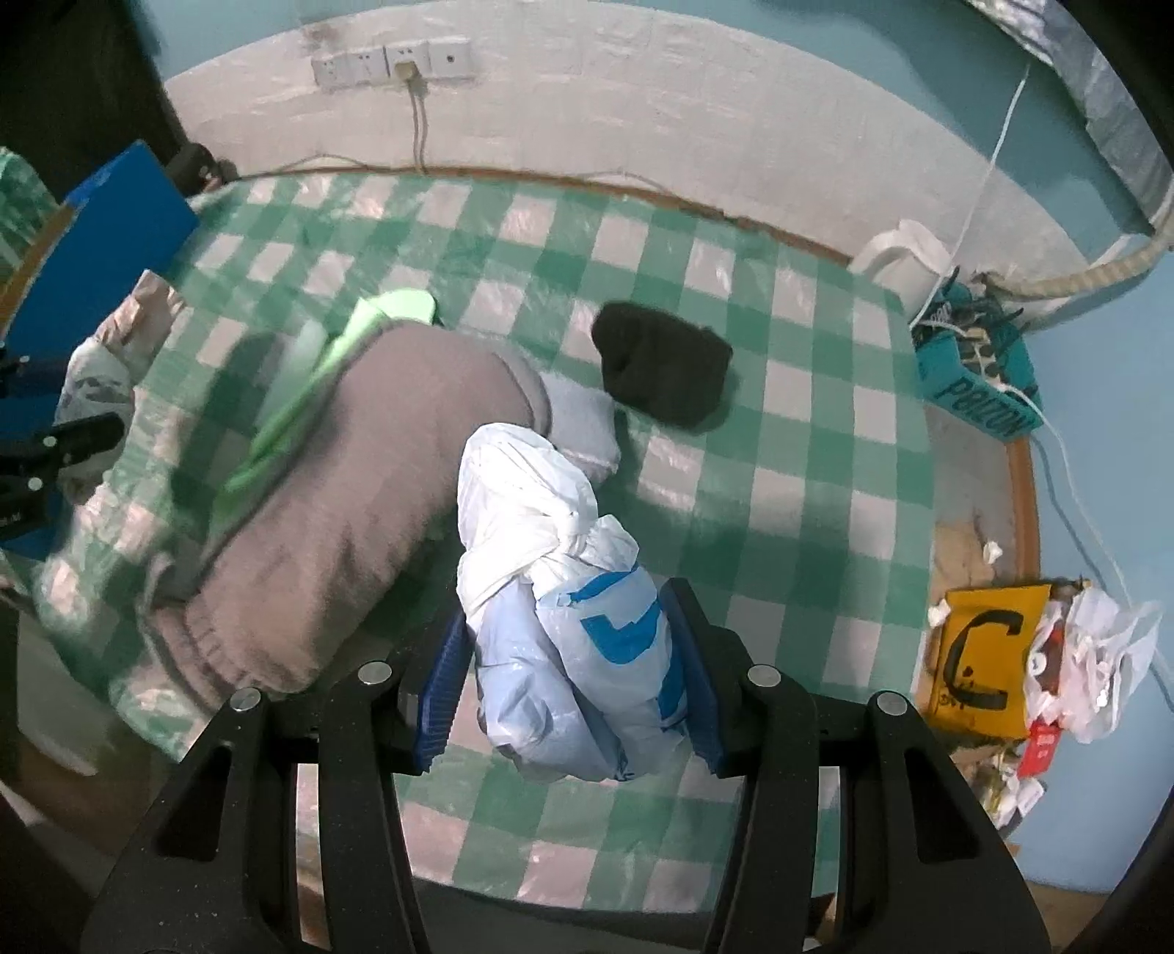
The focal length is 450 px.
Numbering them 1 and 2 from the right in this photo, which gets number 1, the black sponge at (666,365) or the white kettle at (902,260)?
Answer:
the white kettle
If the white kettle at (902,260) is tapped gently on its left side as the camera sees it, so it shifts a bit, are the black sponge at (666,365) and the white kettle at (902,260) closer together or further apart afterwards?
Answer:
further apart
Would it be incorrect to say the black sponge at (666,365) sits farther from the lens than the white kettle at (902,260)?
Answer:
yes
